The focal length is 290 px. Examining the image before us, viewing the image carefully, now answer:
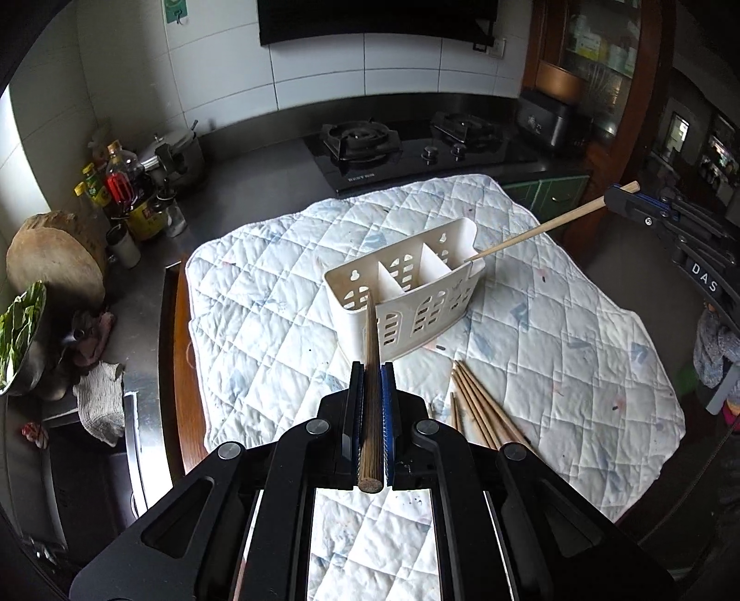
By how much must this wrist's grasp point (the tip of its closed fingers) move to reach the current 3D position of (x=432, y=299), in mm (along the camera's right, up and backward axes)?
(63, 34, -168)

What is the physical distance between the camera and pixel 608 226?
0.98 meters

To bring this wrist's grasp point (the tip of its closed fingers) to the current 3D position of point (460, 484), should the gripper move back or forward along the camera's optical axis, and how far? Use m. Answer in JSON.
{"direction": "back", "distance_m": 0.078}

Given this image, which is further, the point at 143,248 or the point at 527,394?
the point at 143,248

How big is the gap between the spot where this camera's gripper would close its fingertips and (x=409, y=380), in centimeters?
23.6

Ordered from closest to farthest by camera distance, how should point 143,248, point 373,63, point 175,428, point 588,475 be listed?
point 588,475
point 175,428
point 143,248
point 373,63

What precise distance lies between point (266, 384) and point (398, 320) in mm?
199

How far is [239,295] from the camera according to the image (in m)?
0.44

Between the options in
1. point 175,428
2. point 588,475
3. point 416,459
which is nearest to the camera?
point 416,459

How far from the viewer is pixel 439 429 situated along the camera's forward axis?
74 mm

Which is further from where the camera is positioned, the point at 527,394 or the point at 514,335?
the point at 514,335

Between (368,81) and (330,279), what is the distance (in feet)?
3.12

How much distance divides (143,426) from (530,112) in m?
1.46

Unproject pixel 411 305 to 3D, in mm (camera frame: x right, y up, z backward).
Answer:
(39, -7, -284)

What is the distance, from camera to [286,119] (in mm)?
816

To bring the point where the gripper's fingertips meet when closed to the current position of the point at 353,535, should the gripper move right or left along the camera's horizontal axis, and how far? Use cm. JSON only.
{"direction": "left", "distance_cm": 2.2}

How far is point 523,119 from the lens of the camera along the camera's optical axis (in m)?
0.87

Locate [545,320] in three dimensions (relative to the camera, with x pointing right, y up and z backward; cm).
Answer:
(28.1, -3.5, -40.4)

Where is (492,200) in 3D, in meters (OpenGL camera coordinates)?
(0.274, 0.227, -0.590)

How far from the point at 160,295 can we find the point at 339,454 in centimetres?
58.4

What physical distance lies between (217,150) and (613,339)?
3.929 feet

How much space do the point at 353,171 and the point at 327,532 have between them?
76.4cm

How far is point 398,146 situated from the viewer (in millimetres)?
765

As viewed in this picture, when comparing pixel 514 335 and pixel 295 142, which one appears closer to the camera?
pixel 514 335

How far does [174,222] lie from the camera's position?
0.57 meters

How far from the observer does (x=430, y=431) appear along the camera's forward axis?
73mm

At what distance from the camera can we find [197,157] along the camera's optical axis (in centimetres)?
66.5
